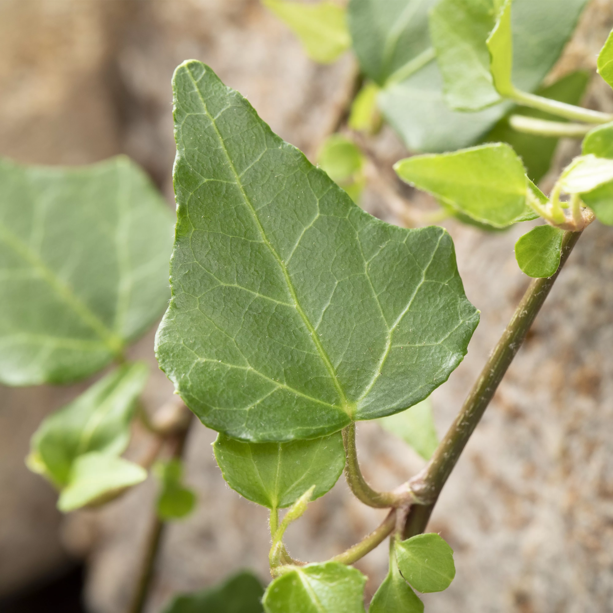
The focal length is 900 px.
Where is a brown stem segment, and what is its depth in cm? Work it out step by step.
Location: (477, 398)
Edges: (404, 533), (571, 232)
Size in pixels = √((571 − 404)² + (533 − 232)²) = 344 px
Physical size ≈ 4.2 cm
Depth = focal length × physical size ÷ size in pixels = 900 × 4.2 ÷ 344 = 11.0 cm
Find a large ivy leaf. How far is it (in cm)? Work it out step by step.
Location: (295, 284)
Edges: (175, 73), (390, 413)
Size in pixels = √((390 − 175)² + (413 − 73)²) = 402 px
Physical size ≈ 4.8 cm
Depth = focal length × physical size ÷ size in pixels = 900 × 4.8 ÷ 402 = 10.7 cm
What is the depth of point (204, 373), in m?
0.106
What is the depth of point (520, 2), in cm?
14.1
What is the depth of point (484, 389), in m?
0.108
